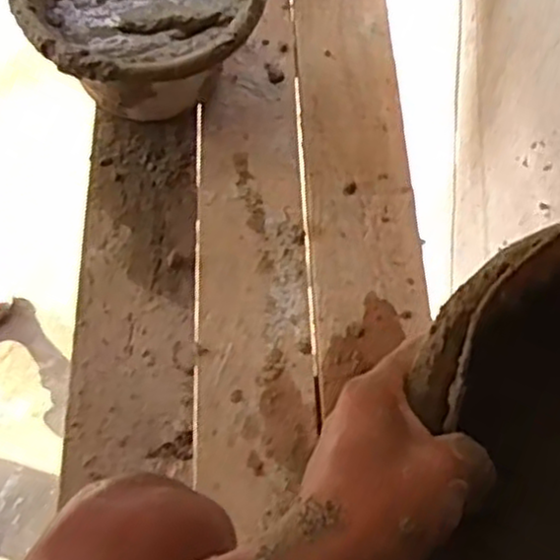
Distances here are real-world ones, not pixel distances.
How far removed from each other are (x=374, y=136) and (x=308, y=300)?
202 mm

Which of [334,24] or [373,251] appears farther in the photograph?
[334,24]

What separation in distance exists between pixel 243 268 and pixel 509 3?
808 millimetres

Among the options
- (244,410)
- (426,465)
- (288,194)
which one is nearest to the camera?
(426,465)

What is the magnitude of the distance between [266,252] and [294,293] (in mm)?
54

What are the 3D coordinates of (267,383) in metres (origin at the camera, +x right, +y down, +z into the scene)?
(-0.010, 0.097, 0.738)

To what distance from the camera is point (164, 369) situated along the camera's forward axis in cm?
74.3

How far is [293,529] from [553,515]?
275mm

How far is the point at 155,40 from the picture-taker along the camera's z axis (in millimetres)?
742

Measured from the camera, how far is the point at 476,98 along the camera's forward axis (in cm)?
151.4

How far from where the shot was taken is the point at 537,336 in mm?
504

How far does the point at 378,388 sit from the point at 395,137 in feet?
1.77

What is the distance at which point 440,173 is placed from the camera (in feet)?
5.14

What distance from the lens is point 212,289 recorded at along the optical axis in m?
0.78

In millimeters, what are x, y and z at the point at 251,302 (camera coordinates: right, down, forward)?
(-27, 20, 768)

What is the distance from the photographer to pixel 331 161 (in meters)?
0.81

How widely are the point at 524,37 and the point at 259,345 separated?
78.8 centimetres

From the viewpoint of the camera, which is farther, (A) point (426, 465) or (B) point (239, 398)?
(B) point (239, 398)

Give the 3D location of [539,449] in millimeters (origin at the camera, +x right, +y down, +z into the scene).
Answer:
(176, 113, 502)

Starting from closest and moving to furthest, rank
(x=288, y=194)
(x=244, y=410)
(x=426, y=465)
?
(x=426, y=465) < (x=244, y=410) < (x=288, y=194)

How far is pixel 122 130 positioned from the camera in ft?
2.75

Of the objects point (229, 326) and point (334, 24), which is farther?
point (334, 24)

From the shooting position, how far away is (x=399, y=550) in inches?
11.05
